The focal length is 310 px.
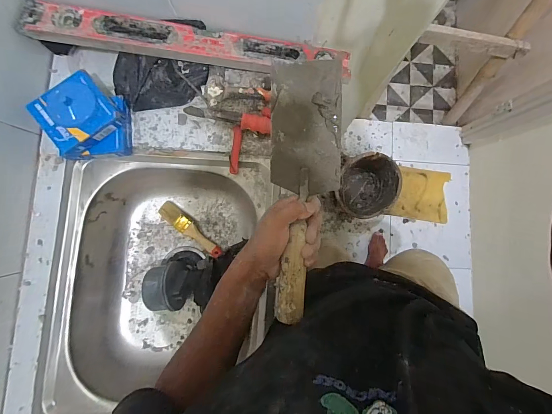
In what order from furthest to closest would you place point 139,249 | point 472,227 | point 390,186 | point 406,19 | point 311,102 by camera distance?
point 472,227 → point 390,186 → point 139,249 → point 406,19 → point 311,102

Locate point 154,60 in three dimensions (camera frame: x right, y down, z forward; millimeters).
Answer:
(-221, -272, 573)

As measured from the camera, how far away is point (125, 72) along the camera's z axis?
579mm

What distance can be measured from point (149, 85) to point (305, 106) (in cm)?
33.7

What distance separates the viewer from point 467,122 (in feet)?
4.700

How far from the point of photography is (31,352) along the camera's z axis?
60.4 centimetres

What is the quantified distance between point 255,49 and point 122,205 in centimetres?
43.6

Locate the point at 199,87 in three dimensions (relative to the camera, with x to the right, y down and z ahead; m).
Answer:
(-0.146, -0.234, 0.601)

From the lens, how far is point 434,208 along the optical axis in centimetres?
145.9

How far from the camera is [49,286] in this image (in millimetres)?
606

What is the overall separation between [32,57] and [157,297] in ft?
1.636

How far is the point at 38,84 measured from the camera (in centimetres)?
60.4

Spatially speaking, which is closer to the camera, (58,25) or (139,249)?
(58,25)

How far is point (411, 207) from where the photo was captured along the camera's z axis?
1457 millimetres

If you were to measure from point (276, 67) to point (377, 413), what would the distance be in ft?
1.211

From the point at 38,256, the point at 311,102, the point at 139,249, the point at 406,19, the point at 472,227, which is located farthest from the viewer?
the point at 472,227

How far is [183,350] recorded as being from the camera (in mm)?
429

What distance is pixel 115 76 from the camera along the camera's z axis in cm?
58.6

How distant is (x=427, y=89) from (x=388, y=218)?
73.4cm

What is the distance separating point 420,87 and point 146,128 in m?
1.468

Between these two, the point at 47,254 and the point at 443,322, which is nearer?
the point at 443,322

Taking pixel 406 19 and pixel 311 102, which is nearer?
pixel 311 102

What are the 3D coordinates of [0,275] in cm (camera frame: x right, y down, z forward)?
(-45.4, 11.0, 57.1)
